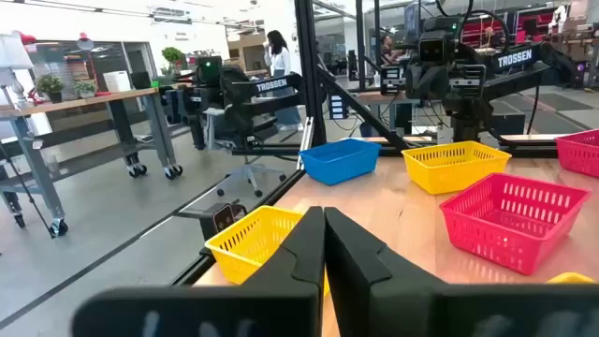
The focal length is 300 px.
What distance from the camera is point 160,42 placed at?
4615 mm

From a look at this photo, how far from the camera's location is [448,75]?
55.1 cm

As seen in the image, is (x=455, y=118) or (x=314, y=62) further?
(x=314, y=62)

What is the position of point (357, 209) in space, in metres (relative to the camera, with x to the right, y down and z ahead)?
(0.103, 0.073, 0.523)

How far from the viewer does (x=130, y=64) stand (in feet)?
14.665

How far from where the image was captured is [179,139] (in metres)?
5.537

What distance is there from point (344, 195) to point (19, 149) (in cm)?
402.5

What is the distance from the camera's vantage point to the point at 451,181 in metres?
0.522

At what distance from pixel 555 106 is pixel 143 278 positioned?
19.073 feet

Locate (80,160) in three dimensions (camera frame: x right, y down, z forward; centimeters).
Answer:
(-293.1, -8.2, 404.7)

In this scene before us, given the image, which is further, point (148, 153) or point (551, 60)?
point (148, 153)

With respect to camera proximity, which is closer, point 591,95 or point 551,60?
point 551,60

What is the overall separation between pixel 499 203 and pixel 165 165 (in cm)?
425.2

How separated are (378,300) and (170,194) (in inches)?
151.24

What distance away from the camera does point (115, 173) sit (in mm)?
4626

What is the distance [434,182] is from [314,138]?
1.280 feet

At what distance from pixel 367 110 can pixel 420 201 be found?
0.318 meters

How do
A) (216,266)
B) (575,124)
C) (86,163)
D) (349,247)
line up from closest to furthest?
(349,247) → (216,266) → (575,124) → (86,163)

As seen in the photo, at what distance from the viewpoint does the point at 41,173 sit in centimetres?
306.0

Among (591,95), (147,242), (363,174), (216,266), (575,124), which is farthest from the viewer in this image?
(591,95)

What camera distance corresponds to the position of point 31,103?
2957mm

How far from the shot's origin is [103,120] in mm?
4291

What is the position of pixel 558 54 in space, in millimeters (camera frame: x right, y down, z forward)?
(582, -250, 671)
